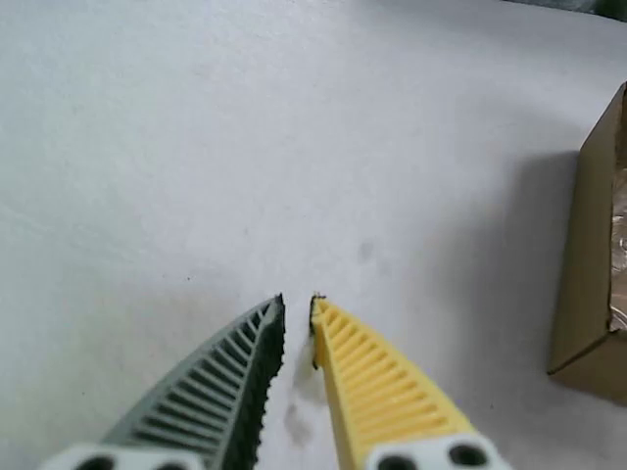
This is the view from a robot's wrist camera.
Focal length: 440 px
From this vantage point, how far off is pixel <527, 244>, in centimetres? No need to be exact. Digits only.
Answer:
23
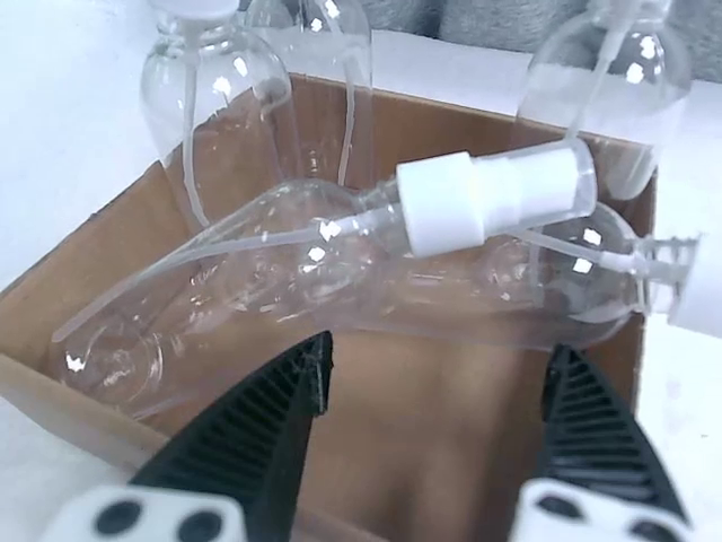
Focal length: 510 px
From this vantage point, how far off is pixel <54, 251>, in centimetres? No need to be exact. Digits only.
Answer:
15
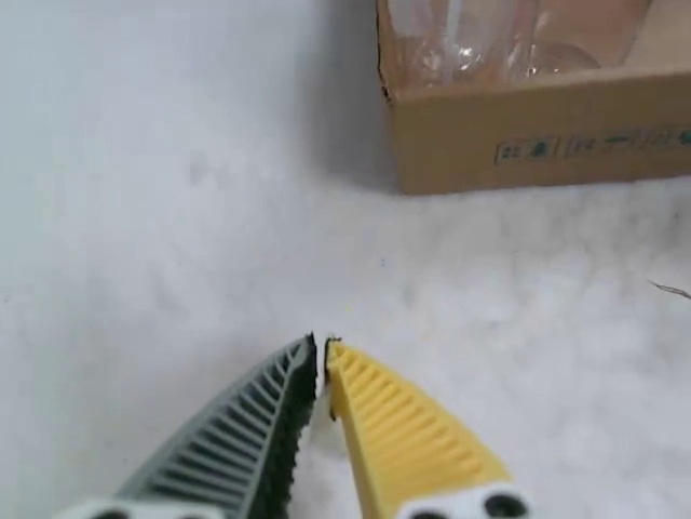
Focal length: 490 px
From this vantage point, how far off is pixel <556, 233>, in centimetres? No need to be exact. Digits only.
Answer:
17
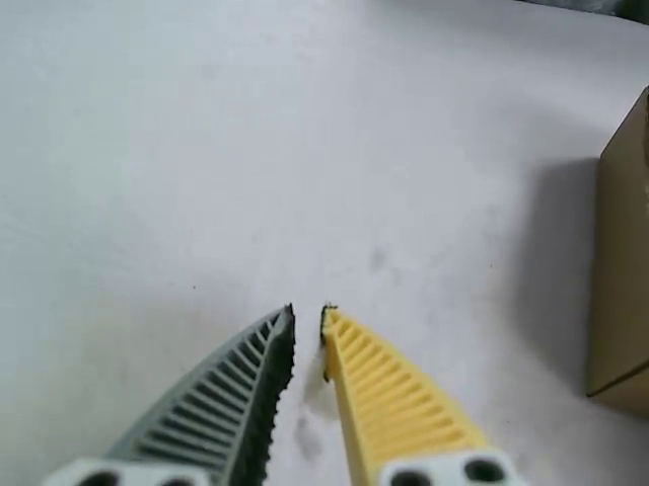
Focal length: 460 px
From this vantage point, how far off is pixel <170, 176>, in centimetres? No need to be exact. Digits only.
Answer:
26
